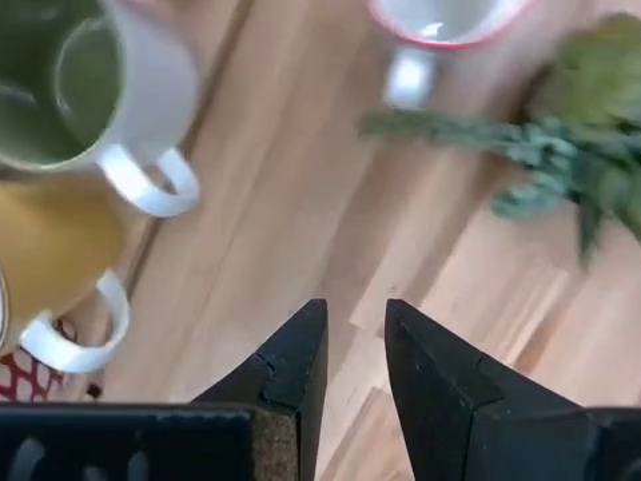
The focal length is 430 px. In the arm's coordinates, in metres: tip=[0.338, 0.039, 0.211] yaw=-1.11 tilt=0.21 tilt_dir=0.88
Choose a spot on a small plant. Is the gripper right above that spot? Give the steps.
Small plant: pixel (634, 112)
Where the gripper would land: (362, 223)
Error right in the image ≈ 0.142 m
Error up in the image ≈ 0.069 m
Image right, in the arm's axes = (cos(yaw), sin(yaw)) = (cos(-1.11), sin(-1.11)) = (0.445, -0.896)
Image up, in the arm's axes = (-sin(yaw), cos(yaw)) = (0.896, 0.445)
Move = error right × image right + error up × image up = 0.142 × (0.445, -0.896) + 0.069 × (0.896, 0.445) = (0.125, -0.097) m
Target = tip + move = (0.338, 0.039) + (0.125, -0.097) = (0.463, -0.058) m
Distance to move = √(0.125² + (-0.097)²) = 0.158 m
Lined up (within 0.02 m)? 0.158 ≥ 0.02, so no
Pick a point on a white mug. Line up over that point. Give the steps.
White mug: pixel (88, 106)
Where the gripper would land: (362, 223)
Error right in the image ≈ -0.178 m
Error up in the image ≈ 0.082 m
Image right, in the arm's axes = (cos(yaw), sin(yaw)) = (cos(-1.11), sin(-1.11)) = (0.445, -0.896)
Image up, in the arm's axes = (-sin(yaw), cos(yaw)) = (0.896, 0.445)
Move = error right × image right + error up × image up = -0.178 × (0.445, -0.896) + 0.082 × (0.896, 0.445) = (-0.006, 0.196) m
Target = tip + move = (0.338, 0.039) + (-0.006, 0.196) = (0.332, 0.235) m
Distance to move = √((-0.006)² + 0.196²) = 0.196 m
Lined up already (within 0.02 m)? 0.196 ≥ 0.02, so no
